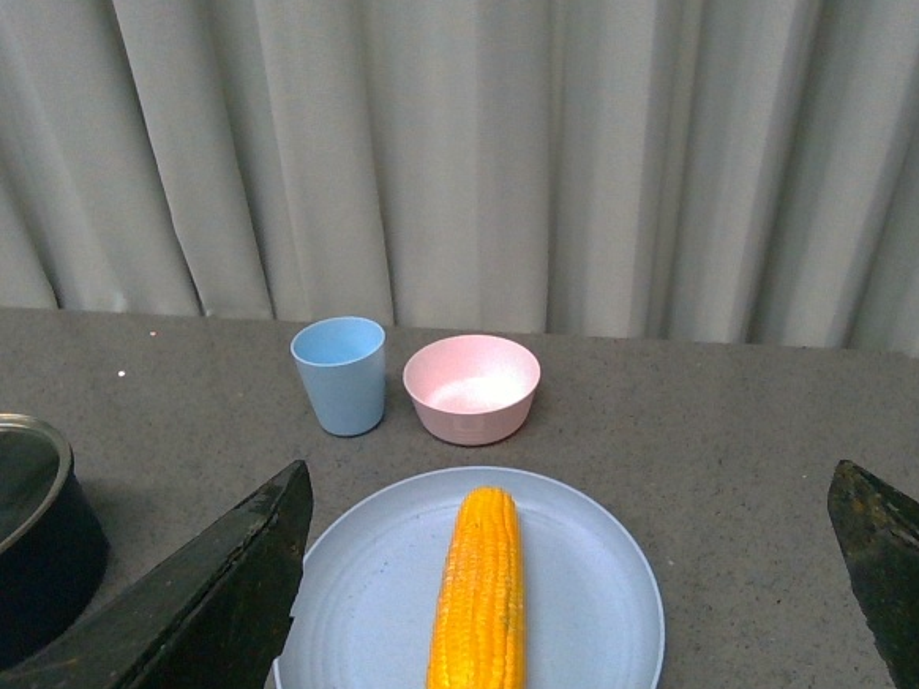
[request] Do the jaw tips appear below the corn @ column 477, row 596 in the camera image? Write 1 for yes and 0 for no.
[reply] 0
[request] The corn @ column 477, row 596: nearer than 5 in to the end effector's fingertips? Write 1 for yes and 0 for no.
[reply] 0
